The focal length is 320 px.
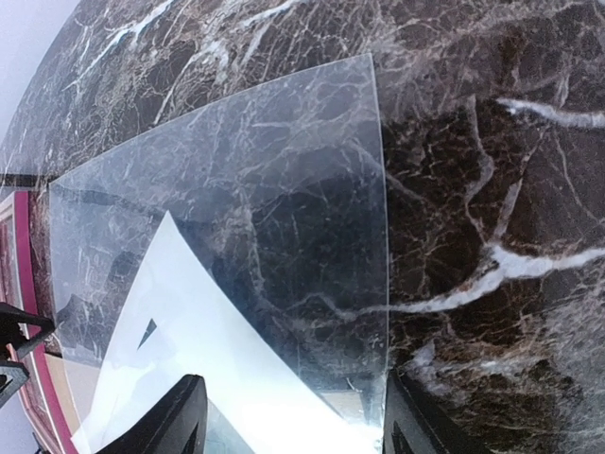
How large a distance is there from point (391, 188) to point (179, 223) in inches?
3.81

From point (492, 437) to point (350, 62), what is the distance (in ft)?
0.442

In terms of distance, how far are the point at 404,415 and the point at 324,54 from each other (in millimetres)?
120

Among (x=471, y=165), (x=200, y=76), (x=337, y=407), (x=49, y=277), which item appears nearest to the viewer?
(x=471, y=165)

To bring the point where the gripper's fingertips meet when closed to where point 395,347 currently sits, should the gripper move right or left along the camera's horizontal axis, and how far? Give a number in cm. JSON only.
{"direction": "right", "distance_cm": 3.2}

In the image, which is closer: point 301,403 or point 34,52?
point 301,403

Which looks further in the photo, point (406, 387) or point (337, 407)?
point (337, 407)

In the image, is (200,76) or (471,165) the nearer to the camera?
(471,165)

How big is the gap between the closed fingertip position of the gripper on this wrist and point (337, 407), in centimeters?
2.3

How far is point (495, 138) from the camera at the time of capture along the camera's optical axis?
0.255 feet

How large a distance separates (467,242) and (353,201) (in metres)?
0.038

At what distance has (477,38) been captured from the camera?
0.252 feet

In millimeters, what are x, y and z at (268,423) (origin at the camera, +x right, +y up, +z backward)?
(-10, -81, -117)

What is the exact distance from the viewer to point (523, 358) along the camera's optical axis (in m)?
0.074

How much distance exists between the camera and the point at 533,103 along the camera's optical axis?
0.070 metres

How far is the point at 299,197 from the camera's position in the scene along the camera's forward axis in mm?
111

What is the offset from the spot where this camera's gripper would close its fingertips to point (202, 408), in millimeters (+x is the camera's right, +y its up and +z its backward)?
(-31, -9, -2)

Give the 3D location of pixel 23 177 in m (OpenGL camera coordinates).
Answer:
(-0.357, 0.067, -0.320)

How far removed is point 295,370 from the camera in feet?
0.373

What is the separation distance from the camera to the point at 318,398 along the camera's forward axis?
108mm

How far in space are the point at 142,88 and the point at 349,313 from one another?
162 mm

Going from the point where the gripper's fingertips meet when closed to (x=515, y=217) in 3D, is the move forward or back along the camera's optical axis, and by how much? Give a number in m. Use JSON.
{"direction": "back", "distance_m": 0.018}

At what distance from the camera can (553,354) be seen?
69 mm

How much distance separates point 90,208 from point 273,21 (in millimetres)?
173

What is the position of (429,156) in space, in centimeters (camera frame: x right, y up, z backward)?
(4.0, 2.1, -8.8)

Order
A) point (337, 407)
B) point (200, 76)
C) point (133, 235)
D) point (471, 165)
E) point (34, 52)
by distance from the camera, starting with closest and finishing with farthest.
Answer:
1. point (471, 165)
2. point (337, 407)
3. point (200, 76)
4. point (133, 235)
5. point (34, 52)

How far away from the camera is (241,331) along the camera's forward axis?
0.409ft
